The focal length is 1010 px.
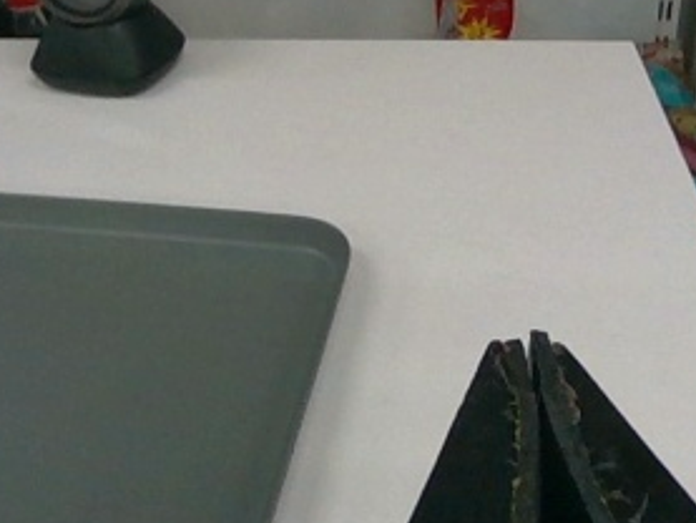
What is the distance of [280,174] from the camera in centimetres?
61.5

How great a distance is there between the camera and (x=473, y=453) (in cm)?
8.3

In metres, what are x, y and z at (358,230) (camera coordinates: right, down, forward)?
(0.006, -0.018, 0.568)

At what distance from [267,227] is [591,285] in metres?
0.176

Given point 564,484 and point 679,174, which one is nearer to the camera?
point 564,484

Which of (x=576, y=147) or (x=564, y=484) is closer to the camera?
(x=564, y=484)

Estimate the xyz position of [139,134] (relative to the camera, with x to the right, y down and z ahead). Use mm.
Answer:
(-134, -83, 659)

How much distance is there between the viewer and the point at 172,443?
437mm

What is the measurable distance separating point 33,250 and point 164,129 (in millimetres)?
141

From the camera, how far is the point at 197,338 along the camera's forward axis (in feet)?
1.620

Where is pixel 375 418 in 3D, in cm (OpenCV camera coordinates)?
(1.3, 6.8, 44.9)

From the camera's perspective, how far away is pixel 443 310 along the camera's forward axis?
1.664 ft

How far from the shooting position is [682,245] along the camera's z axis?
55.0cm

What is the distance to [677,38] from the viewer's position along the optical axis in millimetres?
1211

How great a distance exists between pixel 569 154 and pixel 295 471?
30.1cm

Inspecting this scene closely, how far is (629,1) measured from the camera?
118.8 cm

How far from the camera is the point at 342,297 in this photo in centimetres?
51.9

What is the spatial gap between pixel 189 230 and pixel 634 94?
0.333 m

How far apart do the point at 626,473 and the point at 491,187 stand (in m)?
0.527

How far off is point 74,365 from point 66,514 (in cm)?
8.7
